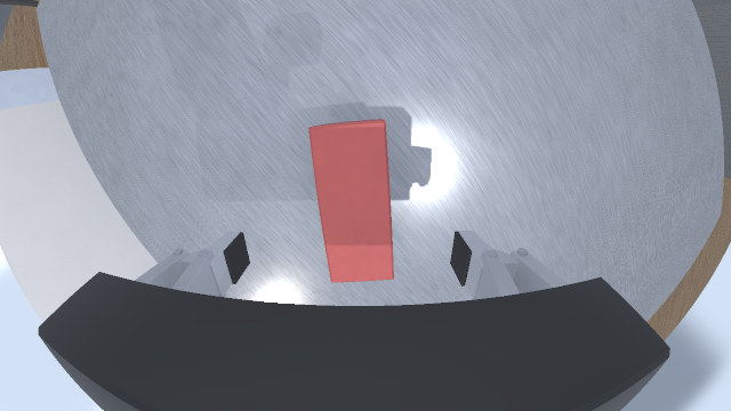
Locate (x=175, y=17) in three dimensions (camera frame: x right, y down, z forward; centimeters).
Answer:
(-17.5, -17.3, 15.3)

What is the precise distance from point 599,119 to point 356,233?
0.845 feet

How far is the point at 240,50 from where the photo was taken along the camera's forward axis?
0.554 ft

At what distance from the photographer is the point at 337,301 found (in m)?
0.245

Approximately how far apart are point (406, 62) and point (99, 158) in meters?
0.351

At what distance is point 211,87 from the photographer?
17.8cm

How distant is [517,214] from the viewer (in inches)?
8.34

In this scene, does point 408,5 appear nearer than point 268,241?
Yes

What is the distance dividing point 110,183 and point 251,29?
244 millimetres

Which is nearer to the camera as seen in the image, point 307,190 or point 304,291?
point 307,190

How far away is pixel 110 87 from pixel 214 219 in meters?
0.204

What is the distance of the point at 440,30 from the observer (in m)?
0.163

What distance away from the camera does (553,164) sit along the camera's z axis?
196 millimetres

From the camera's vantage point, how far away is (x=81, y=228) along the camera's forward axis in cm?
31.3

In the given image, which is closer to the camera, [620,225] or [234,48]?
[234,48]

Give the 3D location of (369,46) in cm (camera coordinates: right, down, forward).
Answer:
(0.3, -11.7, 17.0)

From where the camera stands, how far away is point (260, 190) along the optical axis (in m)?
0.208
